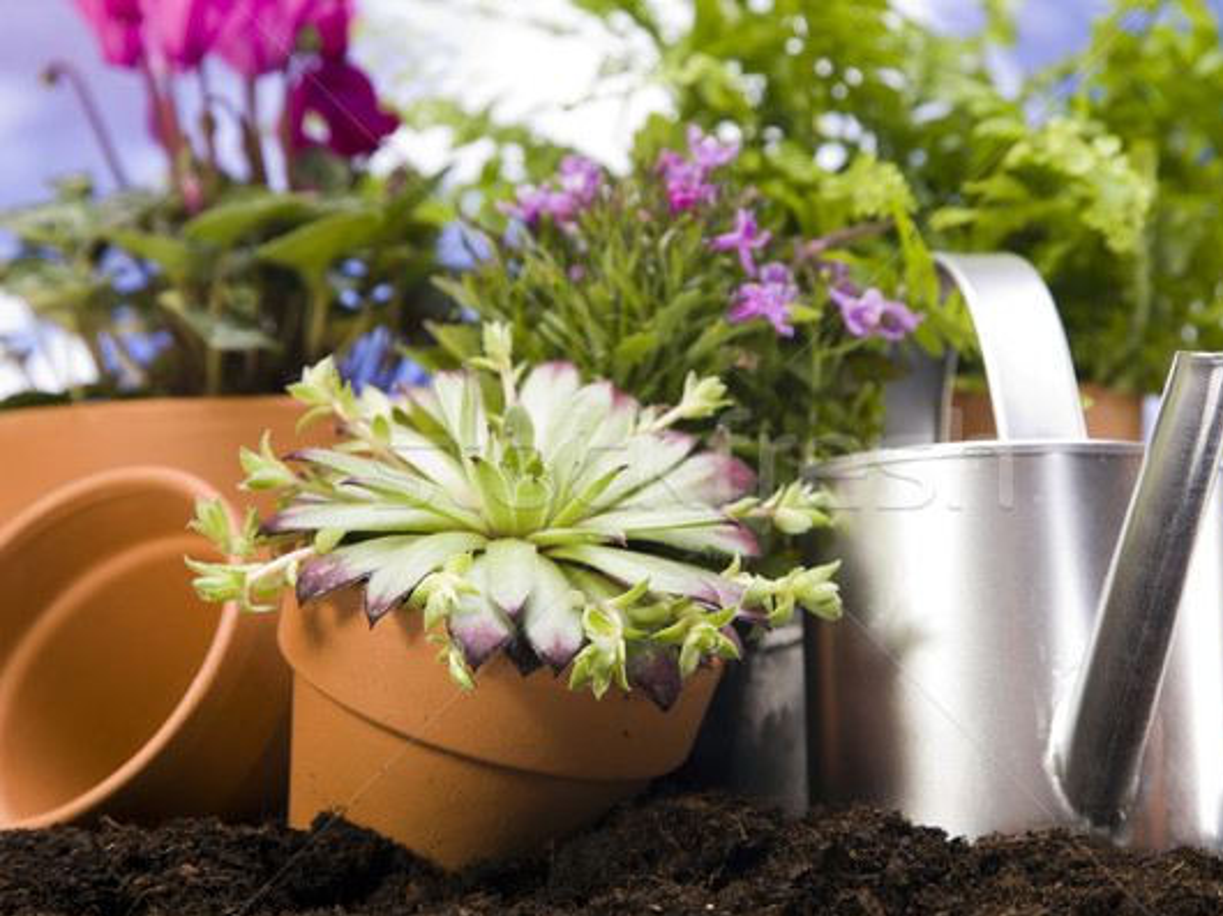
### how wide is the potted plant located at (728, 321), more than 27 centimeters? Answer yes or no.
No

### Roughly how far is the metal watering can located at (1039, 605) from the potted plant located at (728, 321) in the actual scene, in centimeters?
13 centimeters

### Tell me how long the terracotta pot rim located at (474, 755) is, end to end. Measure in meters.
0.11 meters

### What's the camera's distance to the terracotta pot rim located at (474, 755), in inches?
16 inches

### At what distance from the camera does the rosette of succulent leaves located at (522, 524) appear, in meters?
0.41 meters

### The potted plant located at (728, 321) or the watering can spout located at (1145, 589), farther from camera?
The potted plant

